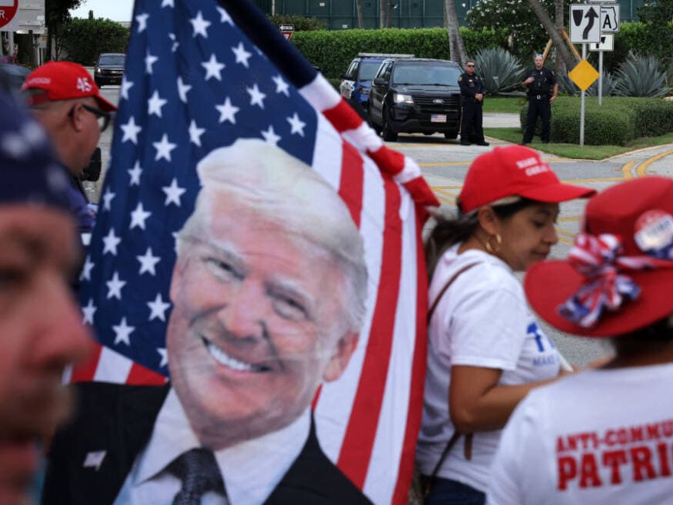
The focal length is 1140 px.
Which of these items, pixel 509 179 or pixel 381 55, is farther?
pixel 381 55

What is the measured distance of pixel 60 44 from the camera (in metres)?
76.5

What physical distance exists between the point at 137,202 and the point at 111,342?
0.37 metres

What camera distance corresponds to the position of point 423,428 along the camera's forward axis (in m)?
3.13

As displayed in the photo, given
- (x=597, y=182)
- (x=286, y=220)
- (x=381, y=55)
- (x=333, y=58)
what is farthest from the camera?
(x=333, y=58)

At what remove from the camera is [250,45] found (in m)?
3.10

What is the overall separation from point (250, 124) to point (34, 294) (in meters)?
2.13

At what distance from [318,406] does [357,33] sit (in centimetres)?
6039

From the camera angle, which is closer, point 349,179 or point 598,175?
point 349,179

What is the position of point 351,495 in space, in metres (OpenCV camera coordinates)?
(0.04, 0.62, 2.90)

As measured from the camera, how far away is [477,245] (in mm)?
3254

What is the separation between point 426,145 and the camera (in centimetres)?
2596

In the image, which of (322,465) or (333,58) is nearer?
(322,465)

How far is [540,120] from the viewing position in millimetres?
28565

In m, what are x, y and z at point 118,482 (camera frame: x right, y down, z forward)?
(-0.53, 0.56, 2.80)

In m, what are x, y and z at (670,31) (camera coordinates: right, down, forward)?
(14.38, -9.53, 49.03)

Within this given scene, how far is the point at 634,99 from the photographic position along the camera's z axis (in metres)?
29.6

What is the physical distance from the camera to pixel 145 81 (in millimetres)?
3051

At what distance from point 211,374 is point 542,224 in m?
1.08

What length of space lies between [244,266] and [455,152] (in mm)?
21590

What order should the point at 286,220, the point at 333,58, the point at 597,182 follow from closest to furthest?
the point at 286,220
the point at 597,182
the point at 333,58

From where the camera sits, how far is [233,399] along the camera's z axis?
9.22 ft

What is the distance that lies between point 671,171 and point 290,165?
1845 centimetres
